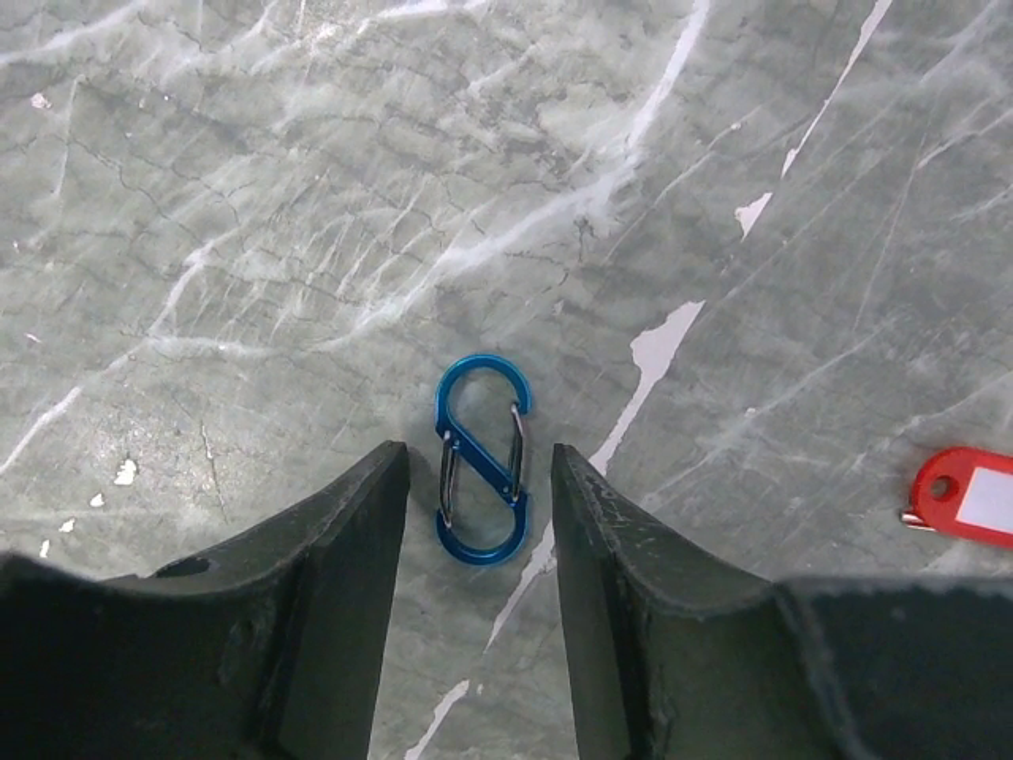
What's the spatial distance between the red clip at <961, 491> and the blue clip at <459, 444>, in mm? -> 122 millimeters
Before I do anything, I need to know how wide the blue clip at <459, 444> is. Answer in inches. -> 0.8 inches
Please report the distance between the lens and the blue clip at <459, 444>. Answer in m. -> 0.149 meters
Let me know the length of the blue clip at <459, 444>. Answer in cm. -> 5.2 centimeters
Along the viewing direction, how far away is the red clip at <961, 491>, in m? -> 0.148 meters
